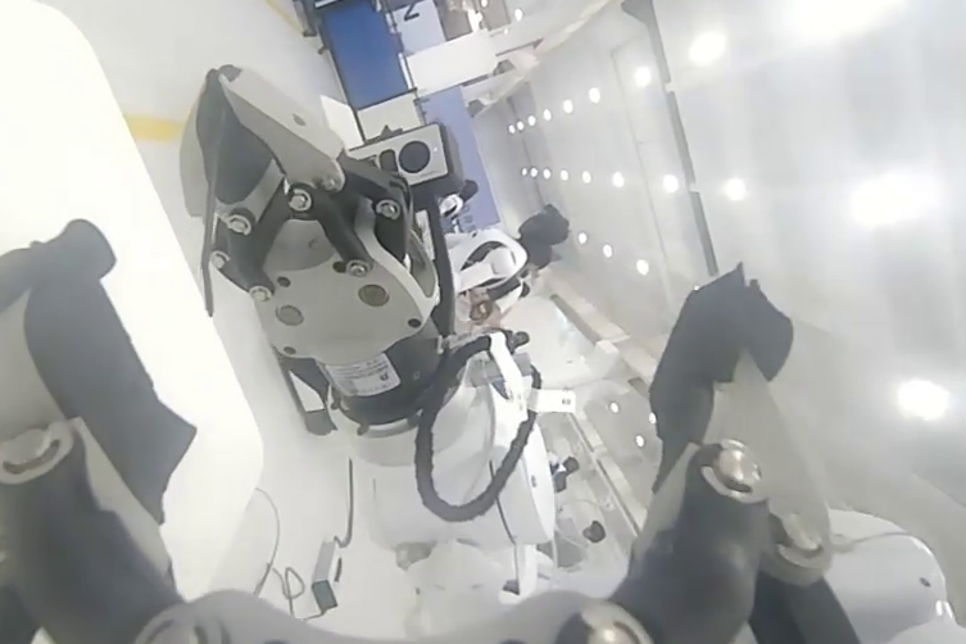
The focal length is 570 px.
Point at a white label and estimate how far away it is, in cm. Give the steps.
Pixel: (355, 380)
Endpoints: (333, 383), (395, 371)
Apparent size = √((395 − 333)² + (383 − 371)²) = 63 px
Physical size ≈ 2.8 cm
Distance from the camera = focal length × physical size / apparent size = 570 × 2.8 / 63 = 25.3 cm
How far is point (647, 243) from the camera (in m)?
7.082
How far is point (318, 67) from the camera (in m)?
6.144
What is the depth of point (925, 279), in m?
4.136
